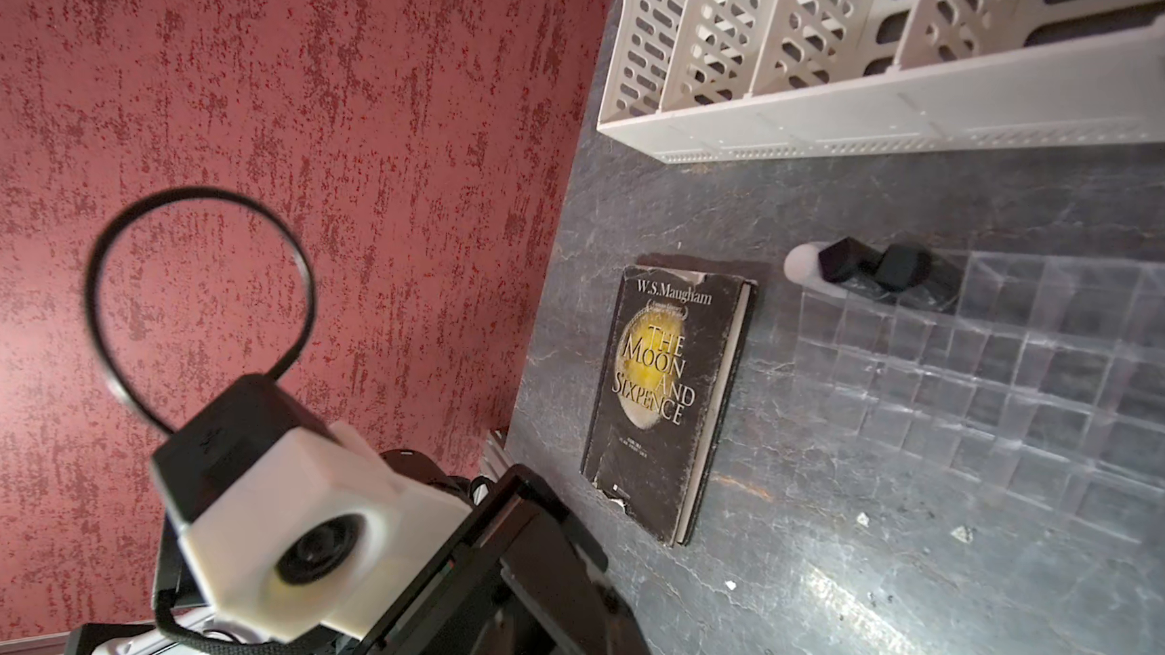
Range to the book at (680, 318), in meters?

~0.397 meters

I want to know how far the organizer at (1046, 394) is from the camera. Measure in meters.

~0.220 meters

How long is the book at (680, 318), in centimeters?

~21.3 centimeters

